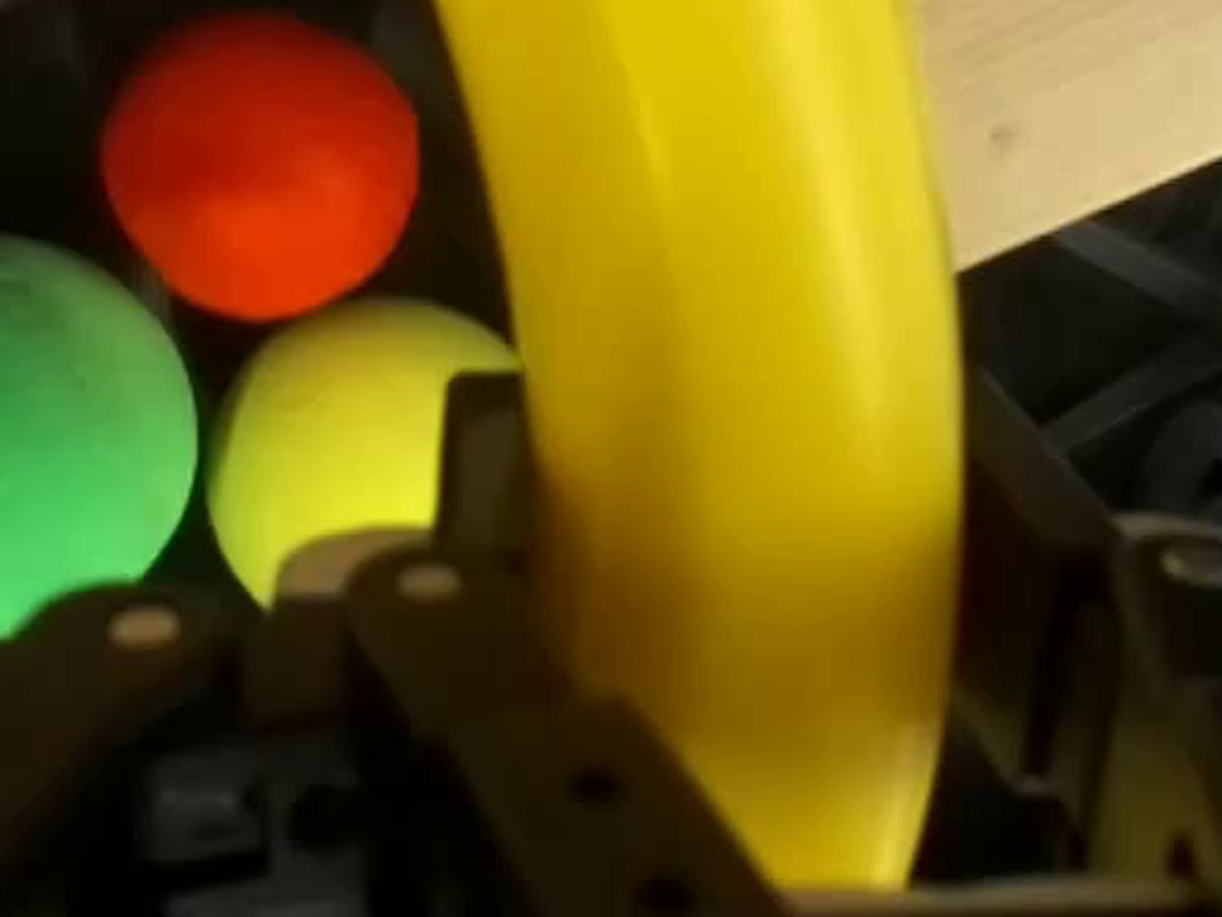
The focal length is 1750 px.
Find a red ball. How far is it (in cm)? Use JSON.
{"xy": [263, 120], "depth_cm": 23.8}
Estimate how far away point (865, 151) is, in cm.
12.5
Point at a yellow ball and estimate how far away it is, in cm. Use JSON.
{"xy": [337, 407], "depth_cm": 25.6}
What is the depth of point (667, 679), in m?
0.136
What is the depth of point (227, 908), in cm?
12.0
